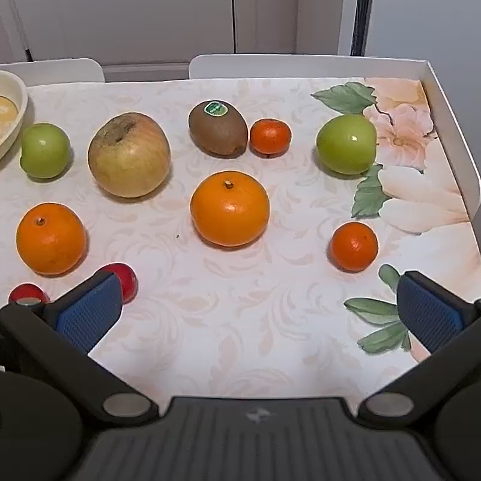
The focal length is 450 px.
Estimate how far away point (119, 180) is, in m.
0.36
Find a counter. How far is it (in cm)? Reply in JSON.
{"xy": [225, 328], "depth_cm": 30.9}
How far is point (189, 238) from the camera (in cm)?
36.3
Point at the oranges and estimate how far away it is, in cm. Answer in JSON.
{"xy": [228, 208], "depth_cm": 33.2}
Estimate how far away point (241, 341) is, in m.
0.30
